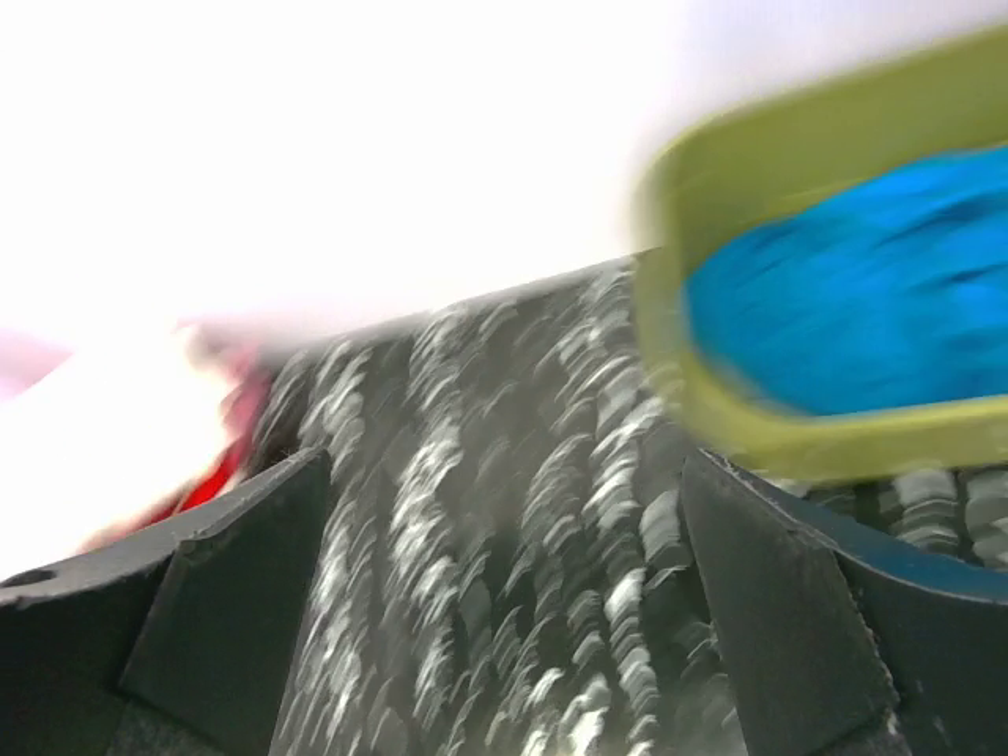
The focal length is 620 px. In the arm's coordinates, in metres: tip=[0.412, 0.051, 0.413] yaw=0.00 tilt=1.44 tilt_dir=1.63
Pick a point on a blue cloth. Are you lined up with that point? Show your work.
Blue cloth: pixel (862, 303)
Where the gripper would land if lowered straight down: (741, 662)
Offset right in the picture ≈ 0.149 m
Offset up in the picture ≈ 0.246 m
Picture right, in the arm's axes = (cos(yaw), sin(yaw)) = (cos(0.00), sin(0.00)) = (1.000, 0.000)
Picture up, in the arm's axes = (-sin(yaw), cos(yaw)) = (0.000, 1.000)
Move = offset right · picture right + offset up · picture up = 0.149 · (1.000, 0.000) + 0.246 · (0.000, 1.000) = (0.149, 0.246) m
Target = tip + move = (0.412, 0.051) + (0.149, 0.246) = (0.561, 0.297) m
Distance to move = √(0.149² + 0.246²) = 0.288 m
Lined up (within 0.02 m)? 0.288 ≥ 0.02, so no
